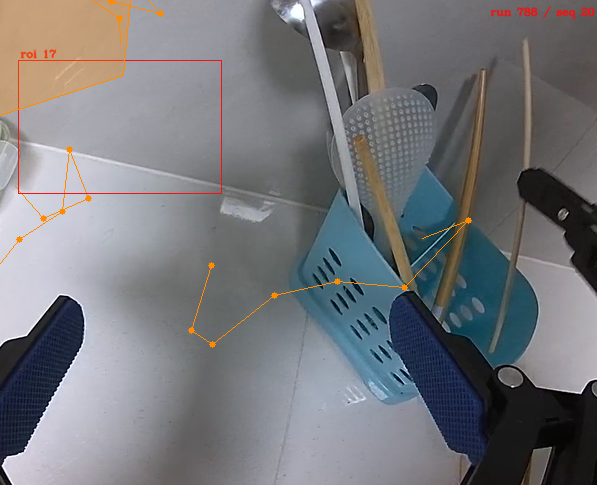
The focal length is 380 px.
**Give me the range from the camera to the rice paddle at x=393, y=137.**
Its depth is about 19.9 cm.

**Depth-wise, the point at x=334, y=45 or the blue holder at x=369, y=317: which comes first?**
The point at x=334, y=45 is the nearer one.

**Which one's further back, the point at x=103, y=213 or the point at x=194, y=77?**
The point at x=103, y=213, by depth.

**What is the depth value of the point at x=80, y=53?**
I'd estimate 23.3 cm.

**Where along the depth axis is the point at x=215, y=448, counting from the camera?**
Close to 25.5 cm.

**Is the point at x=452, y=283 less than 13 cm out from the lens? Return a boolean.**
false

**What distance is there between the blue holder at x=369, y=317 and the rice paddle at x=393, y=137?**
Best guess: 12.5 cm.

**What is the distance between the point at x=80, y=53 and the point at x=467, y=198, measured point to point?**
I'd say 30.3 cm.

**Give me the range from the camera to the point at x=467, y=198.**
It's 23.5 cm away.

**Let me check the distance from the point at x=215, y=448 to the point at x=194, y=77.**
roughly 28.0 cm

